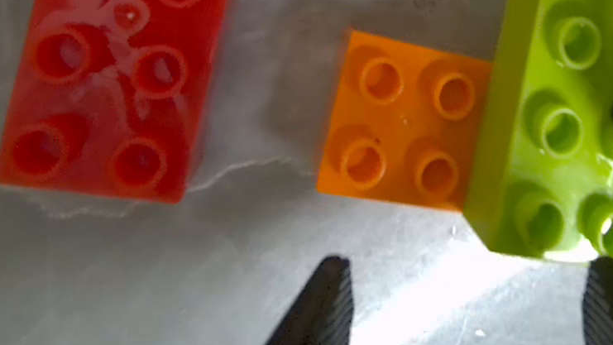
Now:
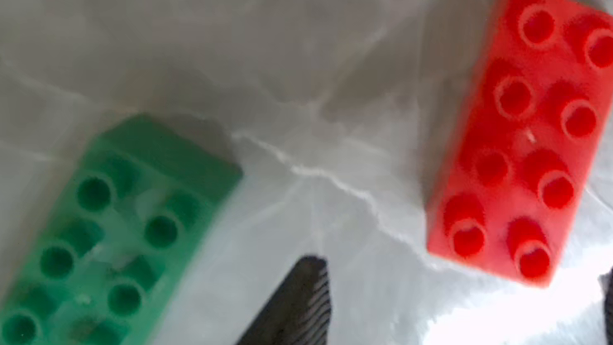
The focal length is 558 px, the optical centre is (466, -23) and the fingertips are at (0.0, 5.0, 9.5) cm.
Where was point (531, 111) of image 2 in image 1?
out of view
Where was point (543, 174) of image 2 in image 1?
[135, 51]
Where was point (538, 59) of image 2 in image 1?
out of view
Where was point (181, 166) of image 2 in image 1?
out of view
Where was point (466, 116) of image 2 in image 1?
out of view
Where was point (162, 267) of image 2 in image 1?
out of view
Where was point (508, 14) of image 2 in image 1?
out of view
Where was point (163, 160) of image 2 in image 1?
out of view
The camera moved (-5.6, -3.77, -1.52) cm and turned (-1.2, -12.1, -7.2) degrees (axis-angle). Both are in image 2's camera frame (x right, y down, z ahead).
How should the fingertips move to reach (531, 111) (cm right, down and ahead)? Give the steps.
Same point in image 1: out of view, so can't triangulate
Estimated depth ~ 12.7 cm
Right of the camera ~ 1.5 cm
Down from the camera ~ 2.8 cm
Offset = (right, down, depth) - fingertips = (1.5, 2.8, 12.7) - (0.0, 5.0, 9.5) = (1.5, -2.2, 3.2) cm
Between the fingers? no
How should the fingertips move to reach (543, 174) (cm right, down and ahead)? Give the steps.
Same point in image 1: (135, 51)
Lens distortion: small
Without the rotation = (135, 51) rotated by (1.2, 12.1, 7.2) degrees = (274, 2)
Parallax in x = 274 - 543 = -269 px
Pixels from centre = 274 - 466 = -192 px
Depth = (focal length * move right - pixels from centre * move ahead) / parallax = (558 * (-5.6) - (-192) * (-1.52)) / (-269) = (-3124.8 - 291.84) / (-269) = -3416.64 / (-269) = 12.7 cm
Right of the camera ~ 1.8 cm
Down from the camera ~ 4.2 cm
Offset = (right, down, depth) - fingertips = (1.8, 4.2, 12.7) - (0.0, 5.0, 9.5) = (1.8, -0.8, 3.2) cm
Between the fingers? no
